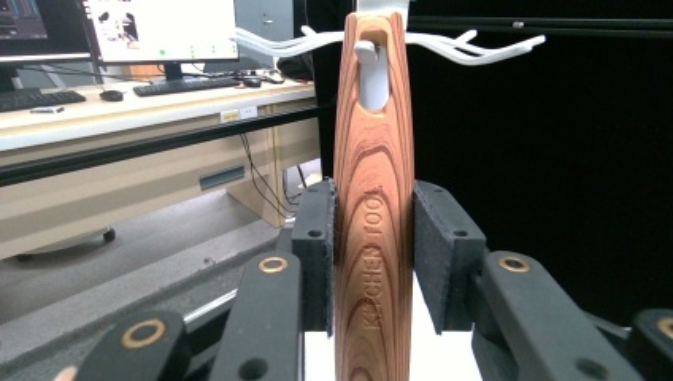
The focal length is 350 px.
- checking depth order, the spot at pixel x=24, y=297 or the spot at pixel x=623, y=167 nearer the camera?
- The spot at pixel x=623, y=167
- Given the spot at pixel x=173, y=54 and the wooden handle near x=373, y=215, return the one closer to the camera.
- The wooden handle near x=373, y=215
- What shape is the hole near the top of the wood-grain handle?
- A long, rounded slot.
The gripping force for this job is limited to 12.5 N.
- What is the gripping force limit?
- The gripping force limit is 12.5 N.
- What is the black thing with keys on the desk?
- A computer keyboard.
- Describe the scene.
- A dark gripper holds an upright wood-grain handle that hangs from a white hook. Behind it to the left is a desk with monitors, keyboards and a mouse, and to the right is a black backdrop.
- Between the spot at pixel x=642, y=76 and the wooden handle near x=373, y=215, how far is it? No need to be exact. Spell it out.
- Nine hundred sixty-nine millimetres
